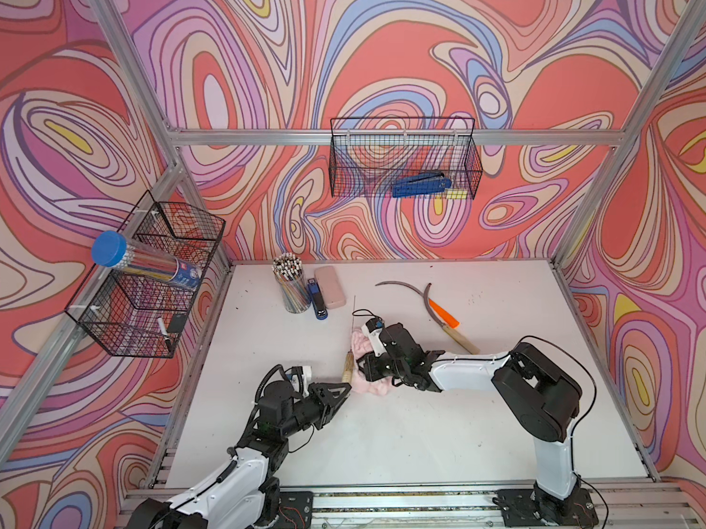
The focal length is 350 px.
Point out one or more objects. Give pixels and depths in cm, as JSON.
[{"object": "pink eraser block", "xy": [331, 285], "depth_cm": 112.4}, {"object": "blue tool in basket", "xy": [437, 182], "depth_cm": 87.4}, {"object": "blue capped pencil tube", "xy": [111, 248], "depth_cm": 63.4}, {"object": "blue black stapler", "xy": [316, 296], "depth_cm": 107.9}]
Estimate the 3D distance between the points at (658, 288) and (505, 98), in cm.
58.7
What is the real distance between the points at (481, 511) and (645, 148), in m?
0.952
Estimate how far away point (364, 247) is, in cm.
123.0
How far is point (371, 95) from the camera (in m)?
0.863
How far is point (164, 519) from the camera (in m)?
0.449
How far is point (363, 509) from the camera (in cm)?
76.2
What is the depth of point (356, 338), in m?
0.936
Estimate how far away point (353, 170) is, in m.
1.020
